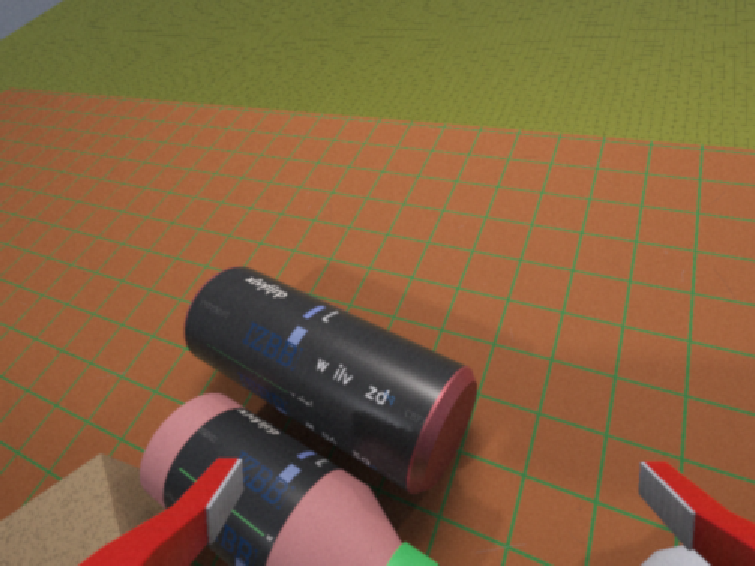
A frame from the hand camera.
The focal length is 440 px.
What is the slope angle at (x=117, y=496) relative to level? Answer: Approx. 89°.
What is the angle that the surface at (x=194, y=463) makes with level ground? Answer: Approx. 7°.
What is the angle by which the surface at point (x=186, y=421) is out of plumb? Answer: Approx. 73°.
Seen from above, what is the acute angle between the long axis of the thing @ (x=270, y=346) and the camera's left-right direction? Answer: Approx. 33°.
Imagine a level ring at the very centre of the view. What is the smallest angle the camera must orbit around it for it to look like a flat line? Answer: Approx. 52°.
